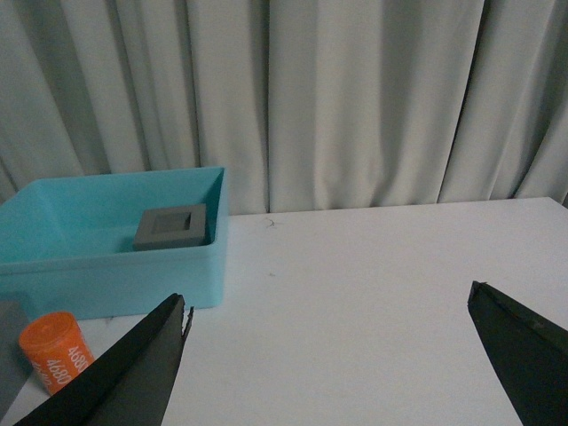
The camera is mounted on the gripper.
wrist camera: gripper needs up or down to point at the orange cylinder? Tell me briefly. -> Go down to aim at the orange cylinder.
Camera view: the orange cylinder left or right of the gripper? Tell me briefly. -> My answer: left.
